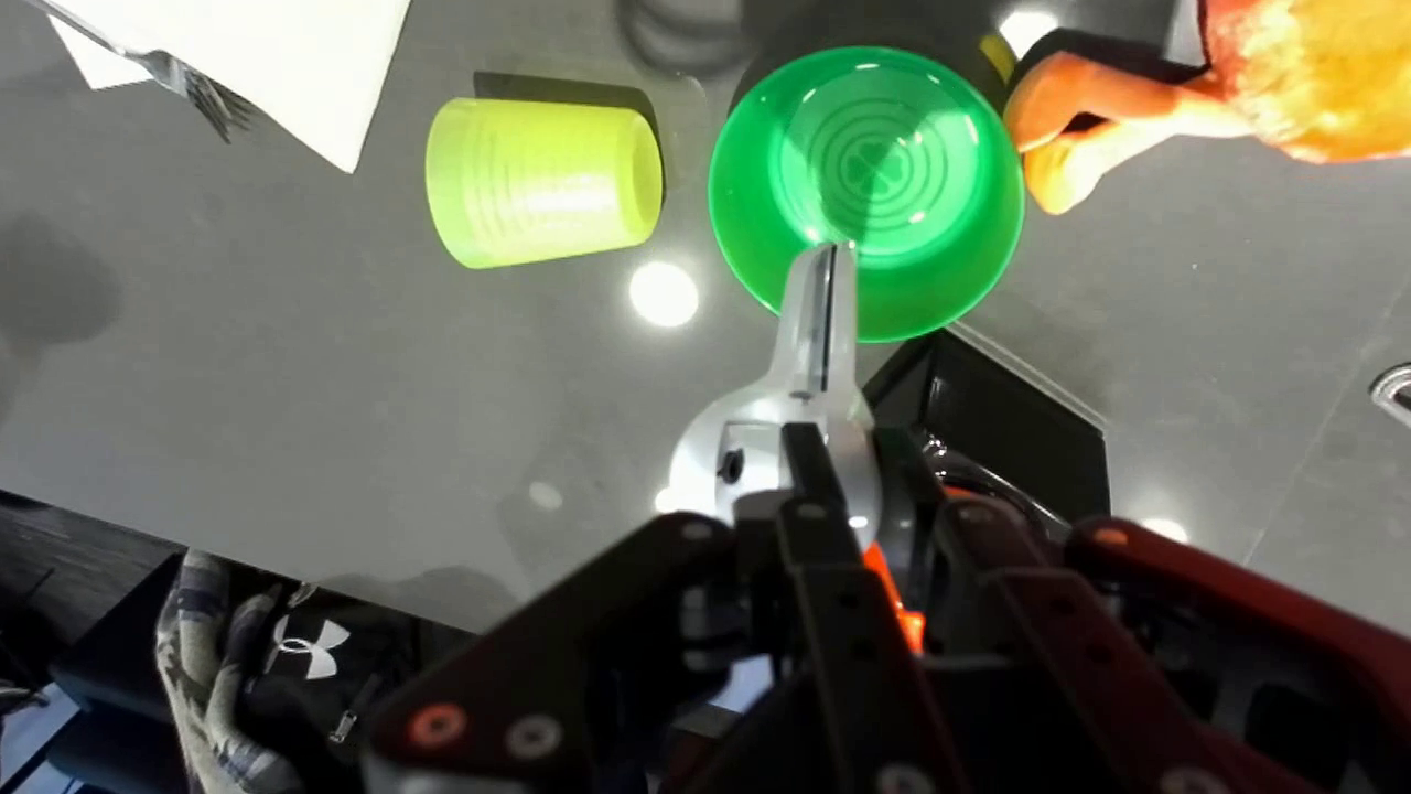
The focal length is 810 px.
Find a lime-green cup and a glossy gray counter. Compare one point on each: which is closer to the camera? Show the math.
Lime-green cup: pixel (547, 183), depth ≈ 33.1 cm
Glossy gray counter: pixel (365, 419), depth ≈ 57.9 cm
Compare the depths: 33.1 < 57.9
Closer: lime-green cup
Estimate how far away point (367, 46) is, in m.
0.395
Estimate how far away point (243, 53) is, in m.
0.423
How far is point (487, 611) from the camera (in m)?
0.685
